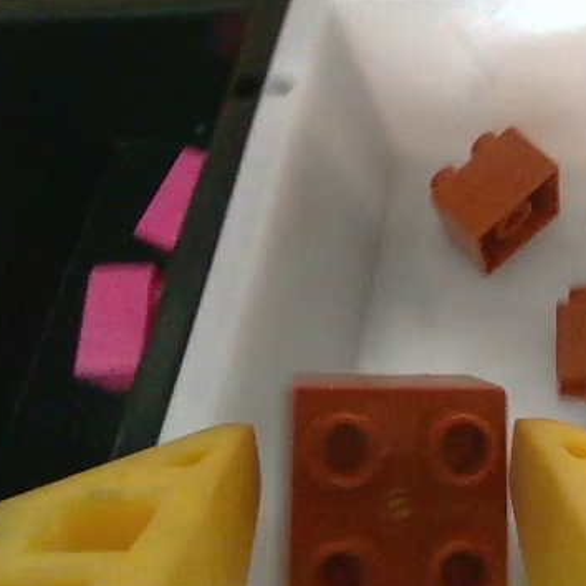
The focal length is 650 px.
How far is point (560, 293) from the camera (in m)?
0.193
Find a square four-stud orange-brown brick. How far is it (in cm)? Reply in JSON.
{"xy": [398, 482], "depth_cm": 8.4}
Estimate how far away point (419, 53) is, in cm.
17.2
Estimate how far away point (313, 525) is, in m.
0.084
